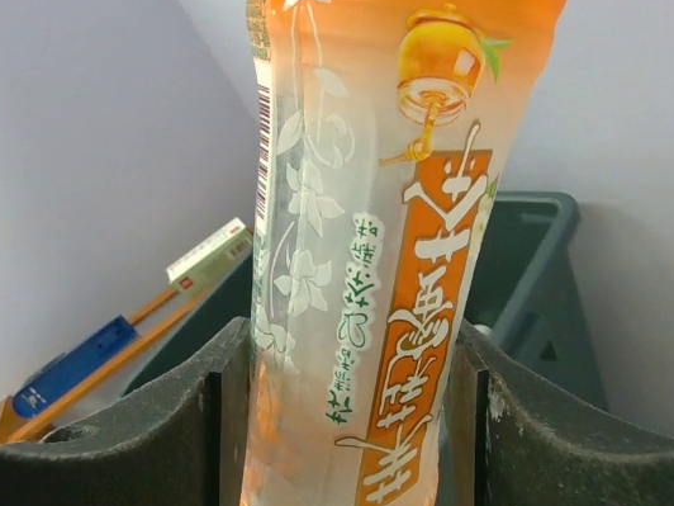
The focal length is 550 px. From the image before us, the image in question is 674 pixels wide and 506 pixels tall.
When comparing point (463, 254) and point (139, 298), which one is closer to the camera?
point (463, 254)

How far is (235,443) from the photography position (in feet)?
0.39

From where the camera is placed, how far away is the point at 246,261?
1.766ft

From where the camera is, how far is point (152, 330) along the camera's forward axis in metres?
0.64

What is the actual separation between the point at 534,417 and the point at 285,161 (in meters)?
0.06

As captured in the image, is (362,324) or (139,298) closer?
(362,324)

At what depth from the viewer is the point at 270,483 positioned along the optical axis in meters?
0.13

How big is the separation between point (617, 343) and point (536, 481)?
18.07 inches

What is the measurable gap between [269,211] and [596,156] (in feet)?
1.00

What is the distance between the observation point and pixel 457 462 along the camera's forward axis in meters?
0.12

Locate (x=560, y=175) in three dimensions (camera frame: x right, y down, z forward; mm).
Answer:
(159, -55, 386)

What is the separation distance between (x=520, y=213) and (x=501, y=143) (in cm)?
29.5

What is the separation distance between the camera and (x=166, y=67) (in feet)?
2.33

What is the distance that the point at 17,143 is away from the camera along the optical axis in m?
0.64

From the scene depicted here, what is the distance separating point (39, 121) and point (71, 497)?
2.297 feet

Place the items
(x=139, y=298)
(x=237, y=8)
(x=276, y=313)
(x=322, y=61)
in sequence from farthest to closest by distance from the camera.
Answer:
(x=139, y=298) > (x=237, y=8) > (x=276, y=313) > (x=322, y=61)

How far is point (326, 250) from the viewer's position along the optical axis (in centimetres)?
10.9

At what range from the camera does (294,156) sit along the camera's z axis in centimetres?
10.6

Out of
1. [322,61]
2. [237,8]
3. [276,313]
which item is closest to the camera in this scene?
[322,61]

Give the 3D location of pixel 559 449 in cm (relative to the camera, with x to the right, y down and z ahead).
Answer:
(2.6, 2.3, 6.3)

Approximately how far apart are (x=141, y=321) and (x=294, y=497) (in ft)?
2.00

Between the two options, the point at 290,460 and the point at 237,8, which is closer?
the point at 290,460

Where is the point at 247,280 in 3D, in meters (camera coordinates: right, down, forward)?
(-0.087, 0.027, 0.535)
